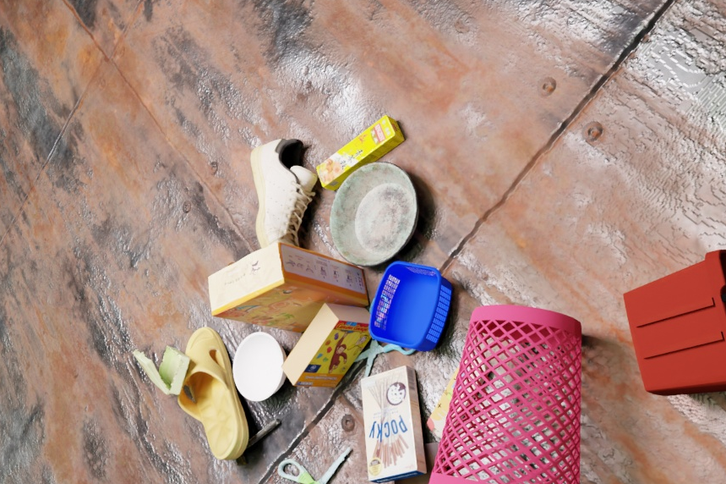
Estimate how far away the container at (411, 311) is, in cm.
107.2
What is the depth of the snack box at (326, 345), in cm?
114.0
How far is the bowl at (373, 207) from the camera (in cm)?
115.4
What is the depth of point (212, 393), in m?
1.267
